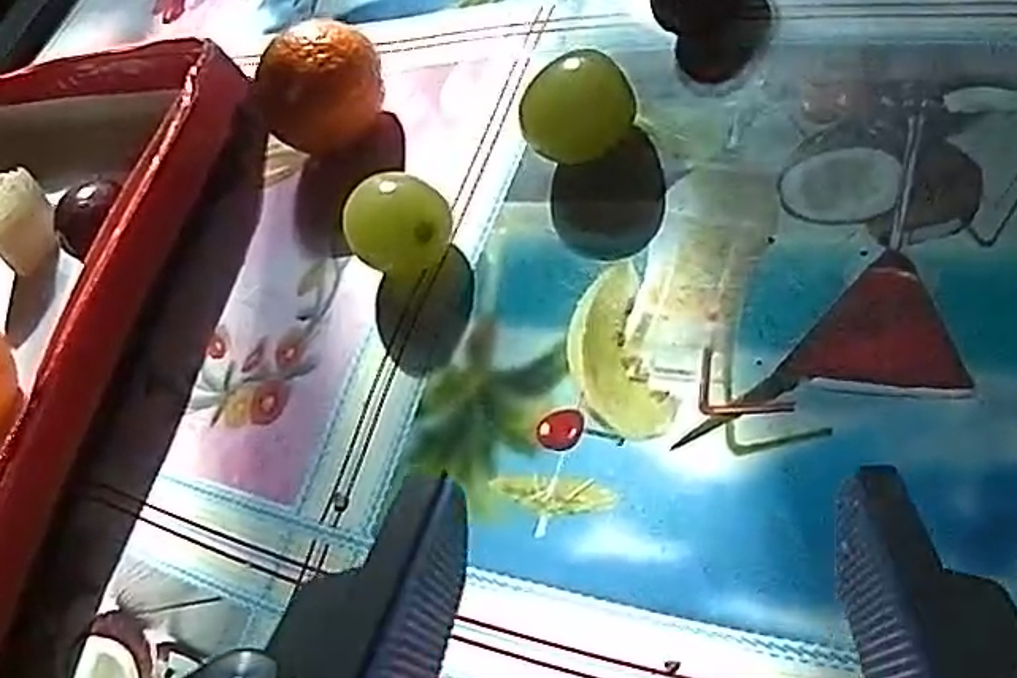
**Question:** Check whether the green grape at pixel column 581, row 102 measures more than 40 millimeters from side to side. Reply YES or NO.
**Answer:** NO

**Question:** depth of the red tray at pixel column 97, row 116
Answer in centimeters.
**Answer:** 31.1 centimeters

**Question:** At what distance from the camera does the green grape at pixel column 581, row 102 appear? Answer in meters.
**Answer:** 0.207 meters

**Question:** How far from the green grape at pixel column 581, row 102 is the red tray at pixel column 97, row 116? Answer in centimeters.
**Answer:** 21.2 centimeters

